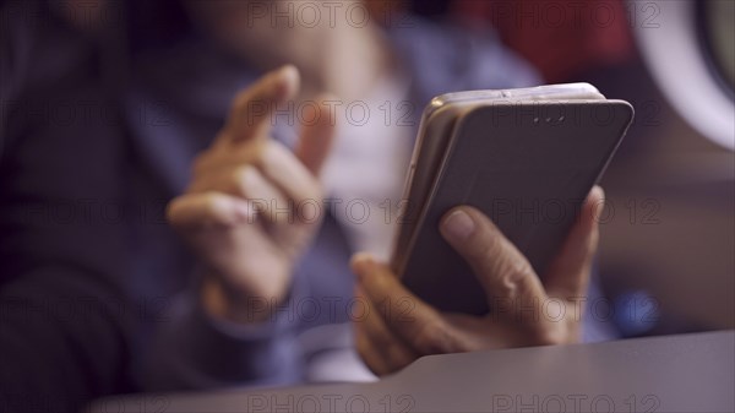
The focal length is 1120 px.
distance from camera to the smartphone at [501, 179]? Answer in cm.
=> 48.6 centimetres
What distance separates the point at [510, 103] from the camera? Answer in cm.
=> 45.7 centimetres
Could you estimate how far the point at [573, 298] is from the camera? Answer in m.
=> 0.550 metres
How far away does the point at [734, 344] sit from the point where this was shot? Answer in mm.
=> 450 millimetres
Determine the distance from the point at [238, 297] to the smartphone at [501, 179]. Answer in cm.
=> 29.0 centimetres
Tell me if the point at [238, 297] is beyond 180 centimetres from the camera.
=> No
